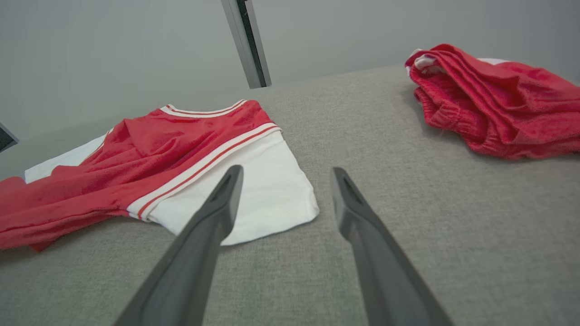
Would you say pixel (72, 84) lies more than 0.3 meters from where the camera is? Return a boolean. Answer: True
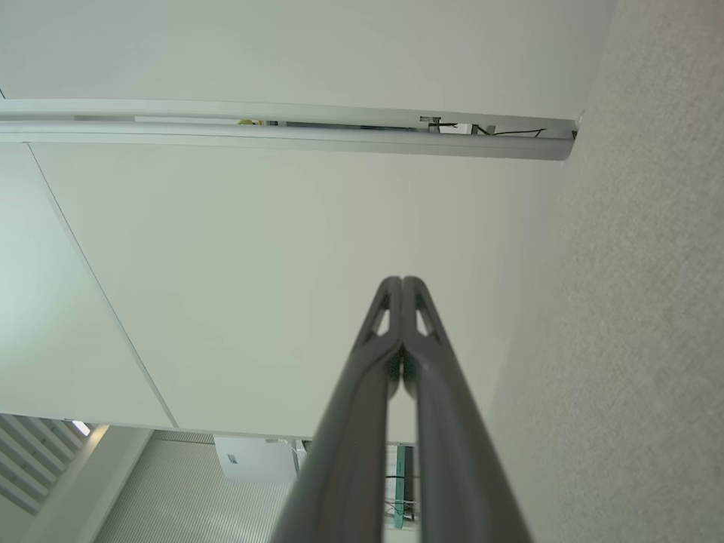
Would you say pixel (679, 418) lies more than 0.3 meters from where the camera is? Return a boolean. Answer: False
